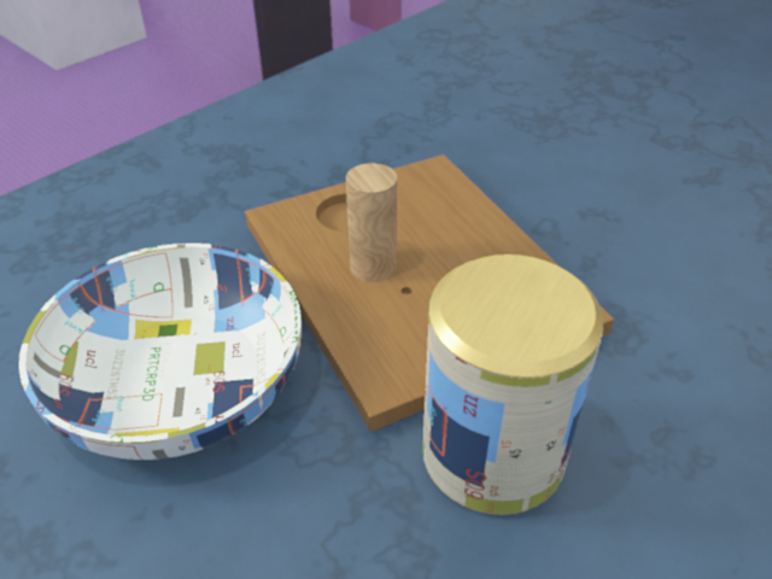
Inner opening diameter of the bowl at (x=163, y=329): 14.2 centimetres
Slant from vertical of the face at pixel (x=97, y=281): 6 deg
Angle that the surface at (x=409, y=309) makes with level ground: 0 deg
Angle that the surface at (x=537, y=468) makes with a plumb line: 0 deg
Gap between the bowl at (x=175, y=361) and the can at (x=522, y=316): 7.4 centimetres
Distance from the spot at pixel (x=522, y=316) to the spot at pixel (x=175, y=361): 22.3 centimetres
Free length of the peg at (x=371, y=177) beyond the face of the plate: 6.9 centimetres
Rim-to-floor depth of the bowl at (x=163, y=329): 3.7 centimetres
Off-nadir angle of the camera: 48 deg
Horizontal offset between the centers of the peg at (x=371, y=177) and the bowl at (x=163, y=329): 14.0 centimetres
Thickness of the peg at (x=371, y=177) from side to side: 3.0 centimetres
